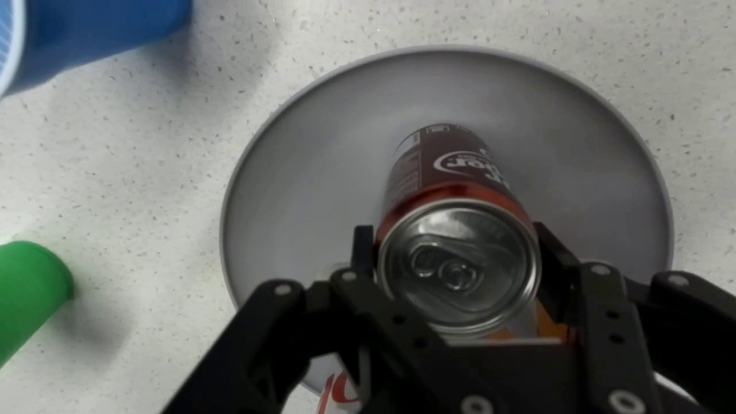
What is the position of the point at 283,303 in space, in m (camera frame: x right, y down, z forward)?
(-0.023, 0.026, 0.109)

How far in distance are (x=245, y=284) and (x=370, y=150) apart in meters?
0.124

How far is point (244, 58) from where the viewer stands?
0.748 feet

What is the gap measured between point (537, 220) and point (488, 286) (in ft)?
0.367

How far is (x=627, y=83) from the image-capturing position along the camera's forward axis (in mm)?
213

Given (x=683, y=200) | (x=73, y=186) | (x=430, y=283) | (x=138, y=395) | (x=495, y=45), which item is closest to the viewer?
(x=430, y=283)

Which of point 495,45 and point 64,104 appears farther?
point 64,104

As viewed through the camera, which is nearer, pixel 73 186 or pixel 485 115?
pixel 485 115

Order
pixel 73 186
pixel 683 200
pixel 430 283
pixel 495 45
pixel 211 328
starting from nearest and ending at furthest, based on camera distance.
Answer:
pixel 430 283 → pixel 495 45 → pixel 683 200 → pixel 73 186 → pixel 211 328

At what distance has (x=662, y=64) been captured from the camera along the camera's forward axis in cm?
20.8

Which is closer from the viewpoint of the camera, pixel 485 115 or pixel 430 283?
pixel 430 283

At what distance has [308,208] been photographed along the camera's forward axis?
25.8 centimetres

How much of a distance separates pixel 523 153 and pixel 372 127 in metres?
0.084

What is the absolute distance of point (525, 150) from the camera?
22.9 cm

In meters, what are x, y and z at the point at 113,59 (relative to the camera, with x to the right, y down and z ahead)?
(-0.145, -0.080, 0.235)

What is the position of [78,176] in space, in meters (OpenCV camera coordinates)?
(-0.189, -0.016, 0.270)

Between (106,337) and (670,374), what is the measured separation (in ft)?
1.202

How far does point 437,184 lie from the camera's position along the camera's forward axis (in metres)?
0.148

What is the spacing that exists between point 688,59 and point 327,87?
7.05 inches

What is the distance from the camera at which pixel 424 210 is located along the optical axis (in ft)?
0.467

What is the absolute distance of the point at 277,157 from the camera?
0.790 ft

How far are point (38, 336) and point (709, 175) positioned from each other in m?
0.480

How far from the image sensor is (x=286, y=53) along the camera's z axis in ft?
0.737
